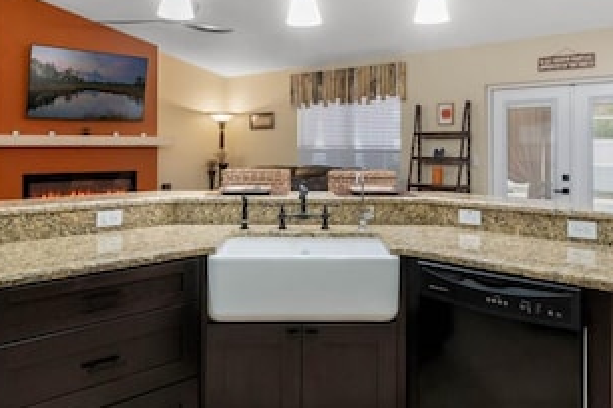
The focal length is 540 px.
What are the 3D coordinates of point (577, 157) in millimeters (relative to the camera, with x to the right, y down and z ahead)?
(2520, -445, 4920)

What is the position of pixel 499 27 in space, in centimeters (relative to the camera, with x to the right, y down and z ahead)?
(185, -170, 497)

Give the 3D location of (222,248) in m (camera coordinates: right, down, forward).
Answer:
(-0.34, 0.17, 2.27)

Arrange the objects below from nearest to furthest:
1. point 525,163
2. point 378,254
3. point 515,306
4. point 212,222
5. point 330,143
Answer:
1. point 515,306
2. point 378,254
3. point 212,222
4. point 525,163
5. point 330,143

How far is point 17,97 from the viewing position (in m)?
6.24

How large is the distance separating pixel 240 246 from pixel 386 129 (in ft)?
14.7

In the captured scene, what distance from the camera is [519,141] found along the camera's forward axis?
211 inches

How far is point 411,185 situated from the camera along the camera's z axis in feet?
20.2

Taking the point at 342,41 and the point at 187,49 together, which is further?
the point at 187,49

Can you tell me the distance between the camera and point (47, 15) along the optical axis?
628 centimetres

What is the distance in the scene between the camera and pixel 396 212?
2713 mm

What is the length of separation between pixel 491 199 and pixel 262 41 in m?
4.47

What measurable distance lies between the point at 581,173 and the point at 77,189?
5651 millimetres

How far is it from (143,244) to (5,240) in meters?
0.54

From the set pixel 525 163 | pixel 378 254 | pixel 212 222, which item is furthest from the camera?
pixel 525 163

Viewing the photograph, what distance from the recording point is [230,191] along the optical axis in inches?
110

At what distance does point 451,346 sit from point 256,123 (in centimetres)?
632

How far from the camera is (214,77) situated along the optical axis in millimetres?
8246

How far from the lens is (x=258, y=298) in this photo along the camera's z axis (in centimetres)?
209

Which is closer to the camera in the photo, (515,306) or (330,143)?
(515,306)

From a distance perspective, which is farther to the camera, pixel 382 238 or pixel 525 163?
pixel 525 163

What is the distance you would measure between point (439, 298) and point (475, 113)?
13.1ft

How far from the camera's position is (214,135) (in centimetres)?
842
